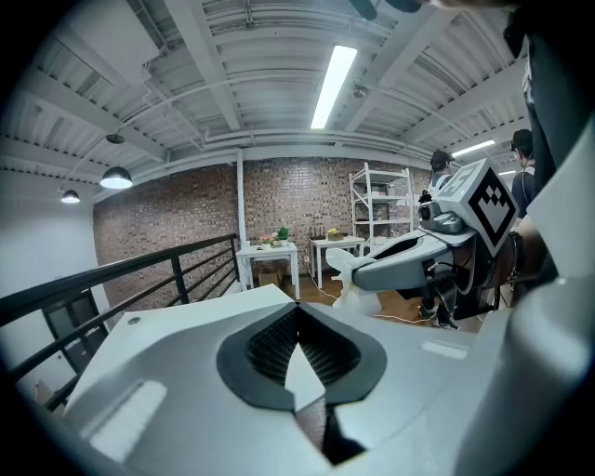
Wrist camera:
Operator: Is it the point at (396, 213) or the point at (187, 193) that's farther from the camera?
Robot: The point at (396, 213)
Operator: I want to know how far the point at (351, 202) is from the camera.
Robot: 267 cm
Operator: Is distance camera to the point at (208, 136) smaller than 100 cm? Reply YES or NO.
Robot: NO
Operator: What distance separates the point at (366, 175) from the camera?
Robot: 207 cm
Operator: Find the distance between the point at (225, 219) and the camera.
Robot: 248 cm
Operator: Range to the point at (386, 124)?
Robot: 214 cm
